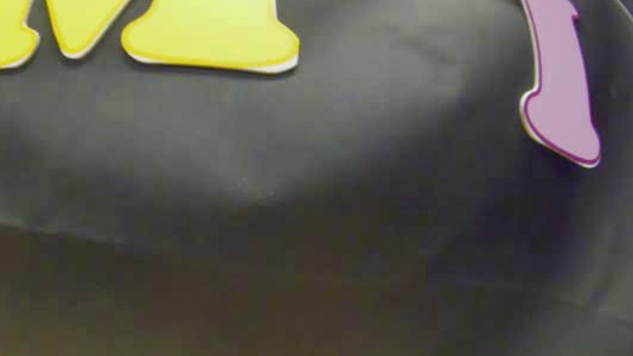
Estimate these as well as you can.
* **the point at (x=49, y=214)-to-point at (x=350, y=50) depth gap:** 6 cm
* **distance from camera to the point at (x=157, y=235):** 28 cm
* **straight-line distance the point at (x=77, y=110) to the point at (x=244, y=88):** 14 cm
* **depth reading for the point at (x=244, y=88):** 30 cm
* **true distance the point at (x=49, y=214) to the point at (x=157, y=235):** 10 cm
